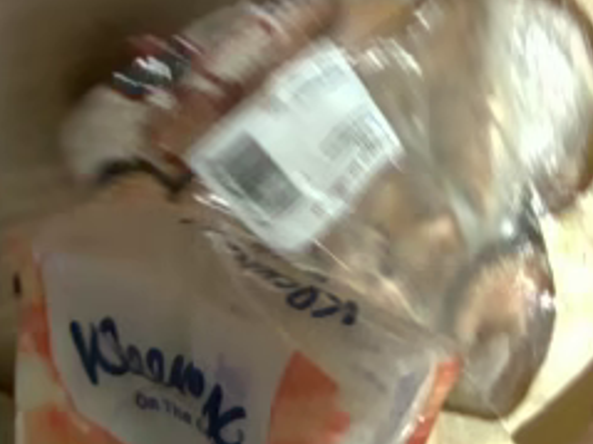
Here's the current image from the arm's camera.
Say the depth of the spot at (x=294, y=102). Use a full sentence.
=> From where the picture was taken, the spot at (x=294, y=102) is about 208mm away.
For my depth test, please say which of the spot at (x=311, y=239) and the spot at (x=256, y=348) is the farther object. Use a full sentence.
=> Comparing how far the spot at (x=311, y=239) and the spot at (x=256, y=348) are from the camera, the farther is the spot at (x=311, y=239).
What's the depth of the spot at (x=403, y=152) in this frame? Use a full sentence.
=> Measured from the camera, the spot at (x=403, y=152) is 220mm away.
